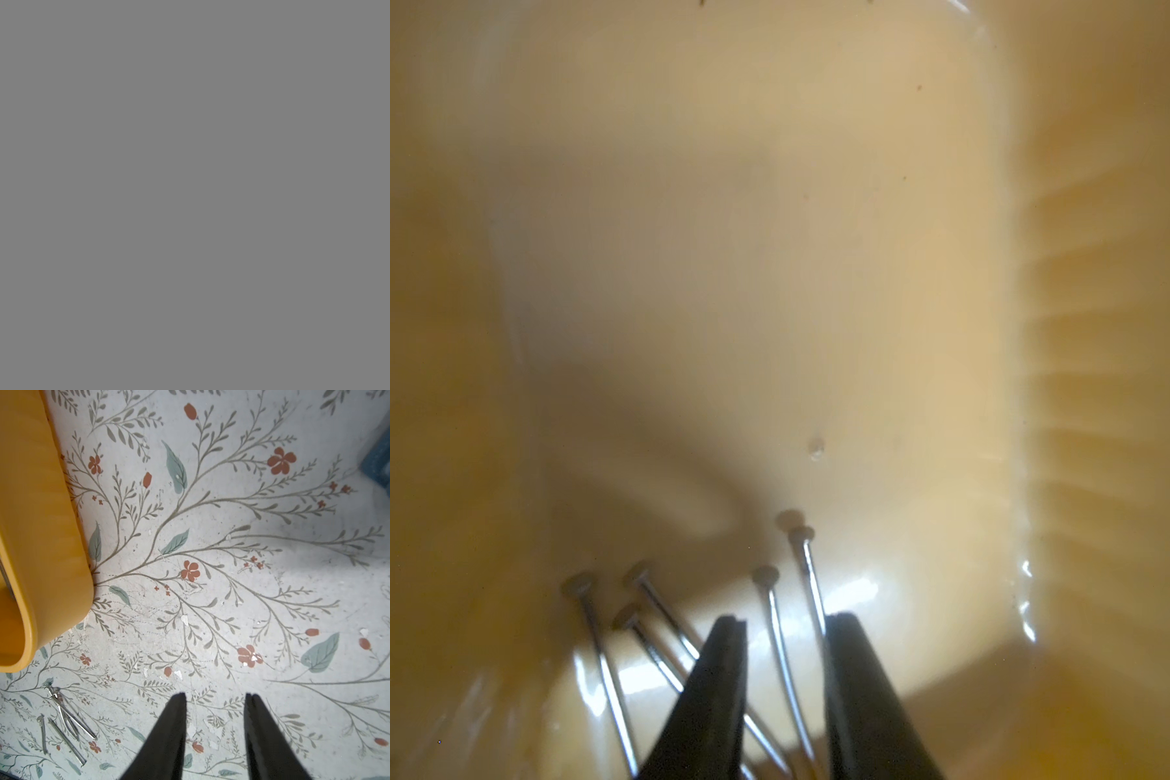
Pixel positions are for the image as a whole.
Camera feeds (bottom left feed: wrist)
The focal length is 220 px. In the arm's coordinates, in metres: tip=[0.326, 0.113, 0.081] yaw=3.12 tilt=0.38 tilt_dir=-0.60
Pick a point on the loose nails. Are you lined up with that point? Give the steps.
Loose nails: pixel (55, 694)
Where the gripper would land: (251, 628)
Gap right in the picture: about -0.235 m
Gap up in the picture: about -0.122 m
Picture right, in the arm's axes = (cos(yaw), sin(yaw)) = (cos(3.12), sin(3.12)) = (-1.000, 0.022)
Picture up, in the arm's axes = (-sin(yaw), cos(yaw)) = (-0.022, -1.000)
Move = gap right * picture right + gap up * picture up = -0.235 * (-1.000, 0.022) + (-0.122) * (-0.022, -1.000) = (0.238, 0.117) m
New position = tip + move = (0.326, 0.113) + (0.238, 0.117) = (0.564, 0.230) m
Length of the move = sqrt(0.238^2 + 0.117^2) = 0.265 m
Lined up (within 0.02 m)? 0.265 >= 0.02, so no
